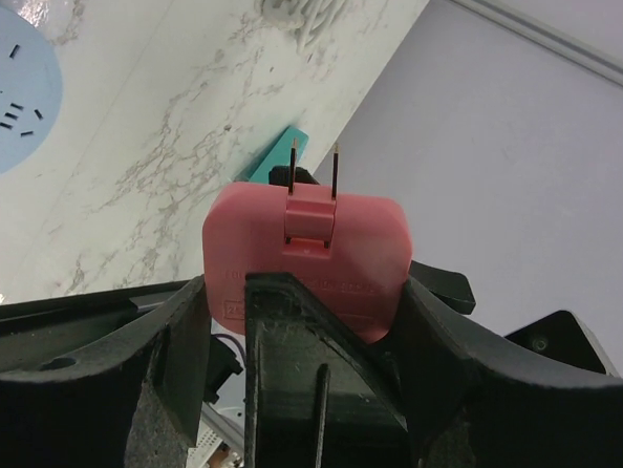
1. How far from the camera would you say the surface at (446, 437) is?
About 3.4 in
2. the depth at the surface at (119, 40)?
About 11.3 in
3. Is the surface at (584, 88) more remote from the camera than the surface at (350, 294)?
Yes
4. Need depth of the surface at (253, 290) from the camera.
About 4.4 in
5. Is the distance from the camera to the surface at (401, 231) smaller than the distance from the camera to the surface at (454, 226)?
Yes
